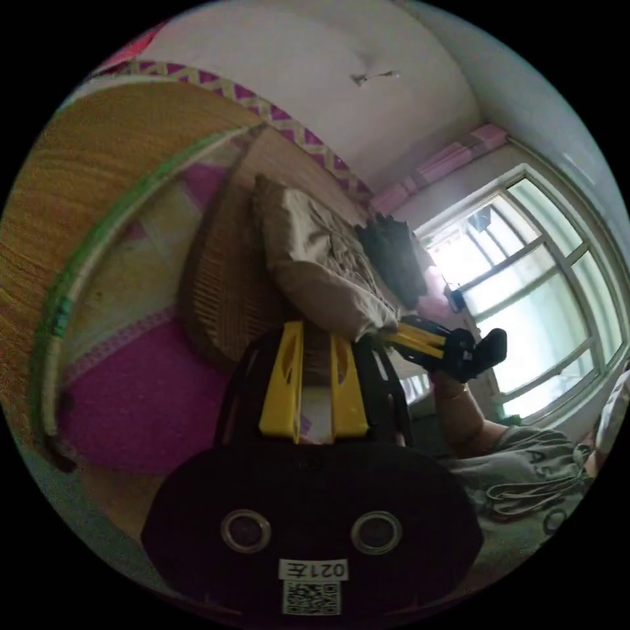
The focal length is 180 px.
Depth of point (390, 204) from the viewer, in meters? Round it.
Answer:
The depth is 2.08 meters.
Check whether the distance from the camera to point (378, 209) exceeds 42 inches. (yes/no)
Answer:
yes
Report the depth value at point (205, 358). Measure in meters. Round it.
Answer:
Estimated at 0.19 meters.
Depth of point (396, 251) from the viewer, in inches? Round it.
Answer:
Approximately 33 inches.
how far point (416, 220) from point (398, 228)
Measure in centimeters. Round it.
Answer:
The distance is about 153 centimeters.
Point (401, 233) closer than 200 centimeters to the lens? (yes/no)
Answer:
yes
